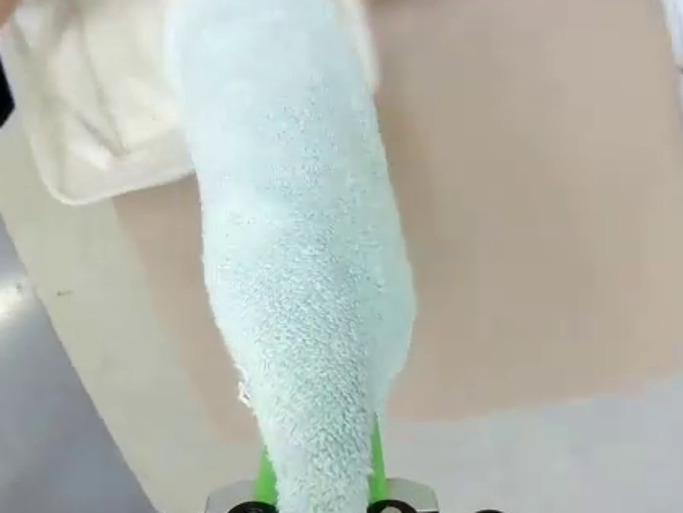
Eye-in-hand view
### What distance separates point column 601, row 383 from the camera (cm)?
61 cm

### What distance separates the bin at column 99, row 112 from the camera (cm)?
56 cm

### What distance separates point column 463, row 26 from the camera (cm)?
49 cm

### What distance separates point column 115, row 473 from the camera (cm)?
207 cm

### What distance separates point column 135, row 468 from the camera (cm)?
203 cm

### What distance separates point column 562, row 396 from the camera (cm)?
62 cm

